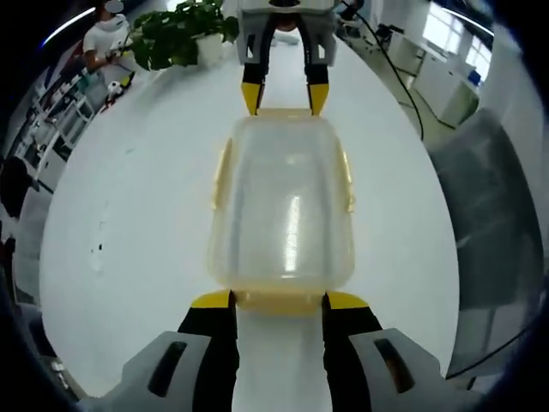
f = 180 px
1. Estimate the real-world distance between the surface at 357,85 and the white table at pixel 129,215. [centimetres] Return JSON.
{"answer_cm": 54.0}
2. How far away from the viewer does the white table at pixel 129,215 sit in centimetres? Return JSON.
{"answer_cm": 21.5}
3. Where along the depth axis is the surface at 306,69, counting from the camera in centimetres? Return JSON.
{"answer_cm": 14.8}
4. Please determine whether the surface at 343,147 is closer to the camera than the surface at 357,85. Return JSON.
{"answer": true}
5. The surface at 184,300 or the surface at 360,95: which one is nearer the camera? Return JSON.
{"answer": "surface at 184,300"}
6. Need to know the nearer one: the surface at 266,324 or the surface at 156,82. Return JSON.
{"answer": "surface at 266,324"}
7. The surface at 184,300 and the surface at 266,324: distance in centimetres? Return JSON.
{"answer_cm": 9.7}
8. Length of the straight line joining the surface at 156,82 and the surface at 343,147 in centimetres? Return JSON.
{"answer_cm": 66.5}
